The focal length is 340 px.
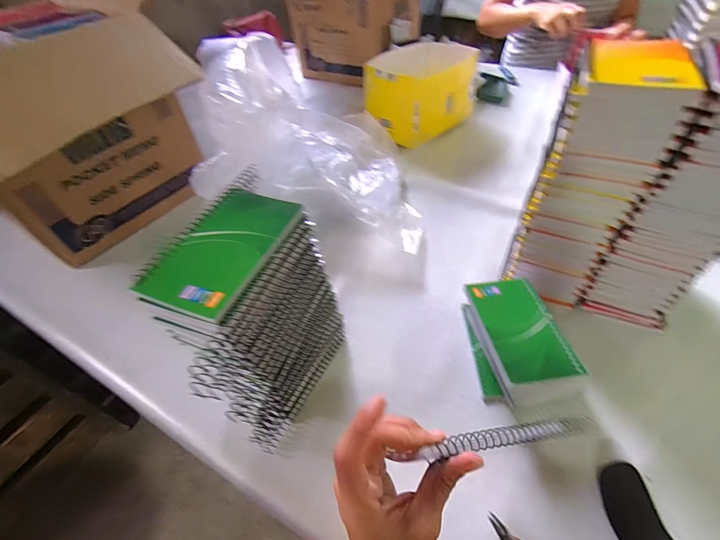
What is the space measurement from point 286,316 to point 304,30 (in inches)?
38.99

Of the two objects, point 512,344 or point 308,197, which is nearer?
point 512,344

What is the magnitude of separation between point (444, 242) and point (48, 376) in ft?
4.548

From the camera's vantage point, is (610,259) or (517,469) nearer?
(517,469)

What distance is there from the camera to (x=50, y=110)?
52.7 cm

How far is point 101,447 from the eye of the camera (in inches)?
42.54

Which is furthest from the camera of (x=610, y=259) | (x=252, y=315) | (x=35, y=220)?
(x=35, y=220)

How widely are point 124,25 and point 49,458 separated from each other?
1194mm

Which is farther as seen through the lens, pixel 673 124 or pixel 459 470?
pixel 673 124

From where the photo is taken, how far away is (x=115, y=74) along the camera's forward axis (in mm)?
650

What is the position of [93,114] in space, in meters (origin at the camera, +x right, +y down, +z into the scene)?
(-0.482, -0.282, 0.614)

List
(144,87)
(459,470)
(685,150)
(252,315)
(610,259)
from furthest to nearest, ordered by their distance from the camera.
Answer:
(144,87)
(610,259)
(685,150)
(252,315)
(459,470)

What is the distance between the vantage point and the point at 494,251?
20.94 inches

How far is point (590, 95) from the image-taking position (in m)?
0.294

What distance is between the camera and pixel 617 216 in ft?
1.156

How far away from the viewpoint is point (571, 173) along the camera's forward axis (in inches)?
13.58

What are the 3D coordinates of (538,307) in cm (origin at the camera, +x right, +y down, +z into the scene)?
(20.4, 4.3, 38.8)

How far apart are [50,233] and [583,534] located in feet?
2.466

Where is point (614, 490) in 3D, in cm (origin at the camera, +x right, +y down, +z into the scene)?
(23.7, 20.6, 31.6)

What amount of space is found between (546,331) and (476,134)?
0.587m

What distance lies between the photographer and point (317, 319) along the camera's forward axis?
1.250 ft

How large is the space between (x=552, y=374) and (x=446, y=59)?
72.8 cm

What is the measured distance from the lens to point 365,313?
475 mm
